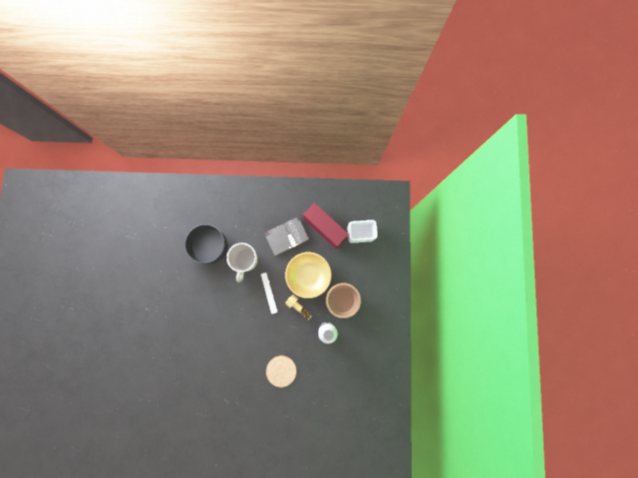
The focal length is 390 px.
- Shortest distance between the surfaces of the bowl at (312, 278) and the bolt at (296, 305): 1.1 cm
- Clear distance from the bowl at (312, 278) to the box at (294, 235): 3.7 cm
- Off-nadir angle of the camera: 8 deg
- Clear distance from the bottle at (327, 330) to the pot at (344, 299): 2.8 cm
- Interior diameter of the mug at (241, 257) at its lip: 8.0 cm
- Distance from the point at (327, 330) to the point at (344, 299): 15.6 cm
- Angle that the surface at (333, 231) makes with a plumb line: 90 deg
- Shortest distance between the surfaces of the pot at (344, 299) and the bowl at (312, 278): 1.3 cm
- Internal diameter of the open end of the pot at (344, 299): 9.2 cm
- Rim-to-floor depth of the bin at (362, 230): 5.3 cm
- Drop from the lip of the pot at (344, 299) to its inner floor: 5.1 cm
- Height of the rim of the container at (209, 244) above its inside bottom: 6.3 cm
